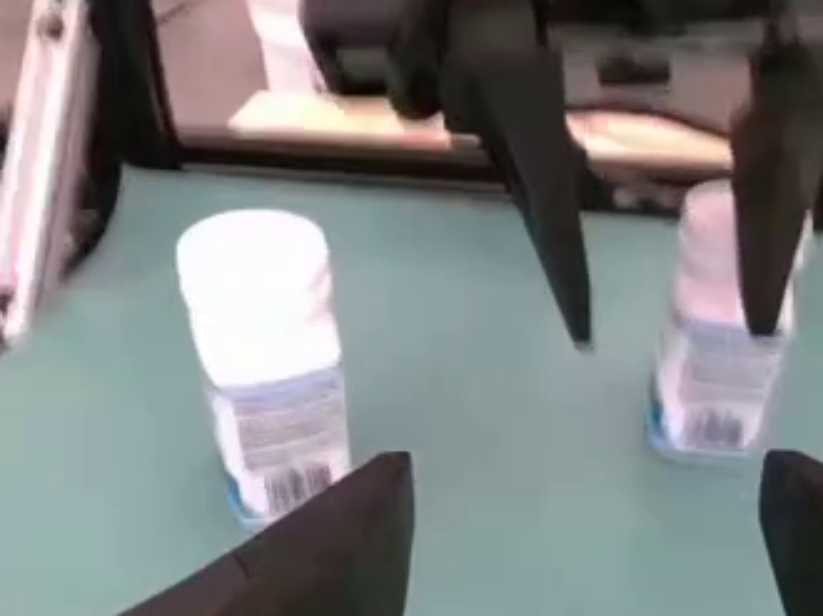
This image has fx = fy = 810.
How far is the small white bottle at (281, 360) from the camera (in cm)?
21.1
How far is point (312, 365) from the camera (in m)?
0.216
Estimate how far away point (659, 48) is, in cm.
20.6
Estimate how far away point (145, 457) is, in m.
0.262
